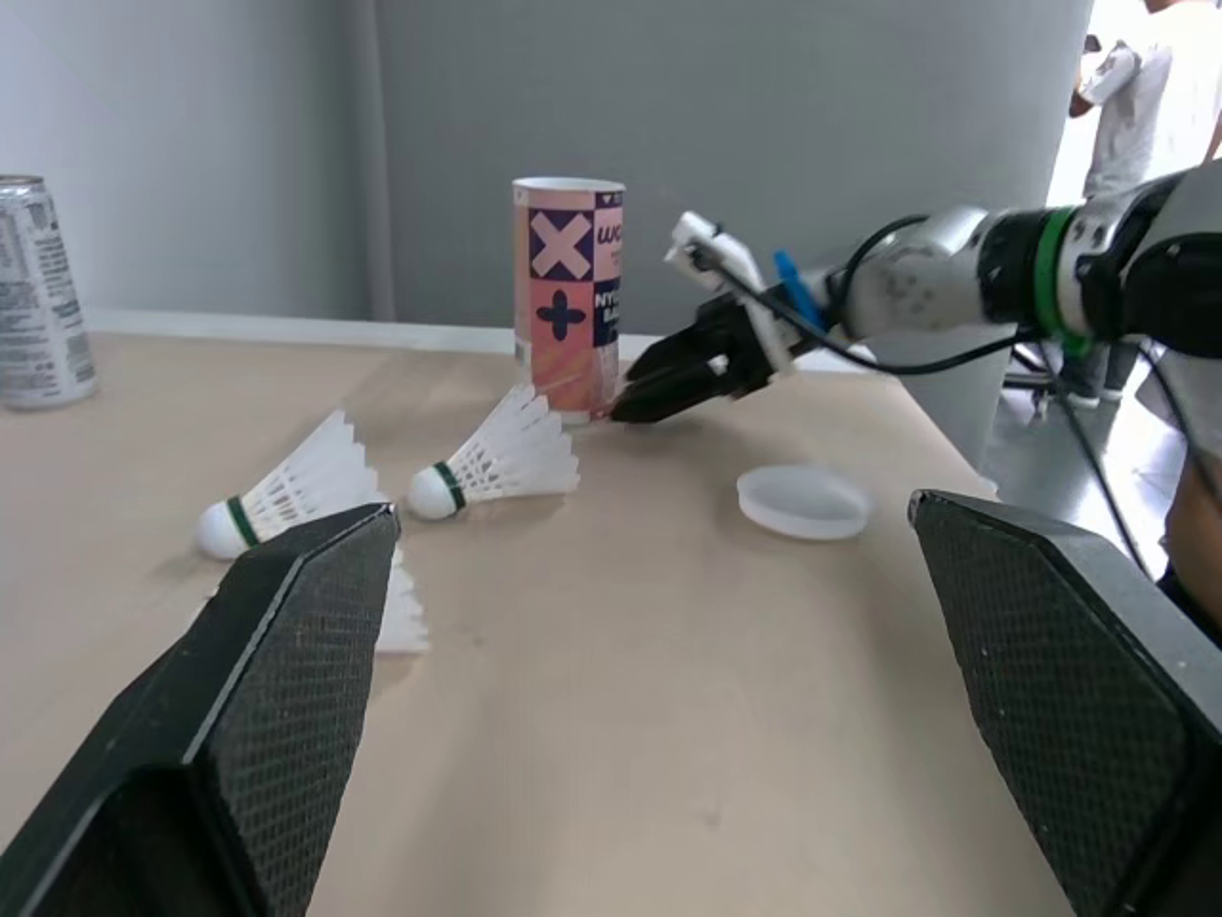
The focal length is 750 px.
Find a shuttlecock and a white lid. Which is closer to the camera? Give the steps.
Shuttlecock: at (325, 478), depth ~ 34.1 cm
White lid: at (799, 501), depth ~ 39.4 cm
Comparison: 34.1 < 39.4
Closer: shuttlecock
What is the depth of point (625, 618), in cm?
30.4
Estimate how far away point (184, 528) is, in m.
0.359
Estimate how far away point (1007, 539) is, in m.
0.079
